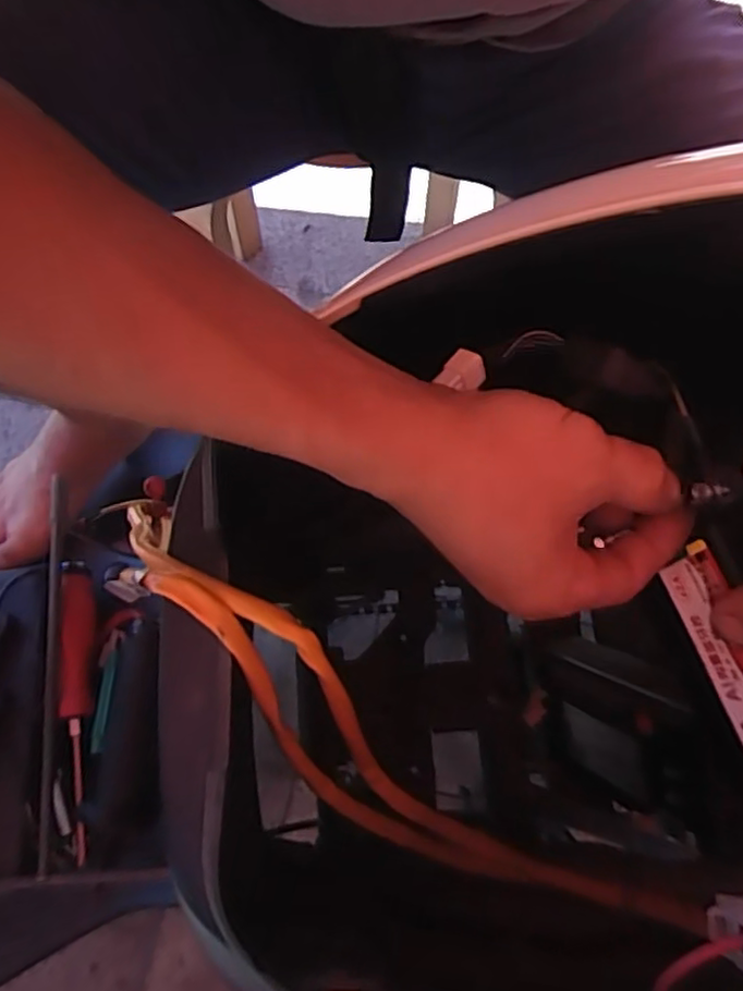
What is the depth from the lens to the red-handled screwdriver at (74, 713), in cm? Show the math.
Edges: (84, 567), (76, 866)
True size parallel to the image plane ~ 20.9 cm
Size in pixels = sqrt((84 - 76)**2 + (866 - 567)**2) = 299 px
Focal length ~ 720 px
Distance from the camera = focal length * true size / size in pixels = 720 * 20.9 / 299 = 50.3 cm
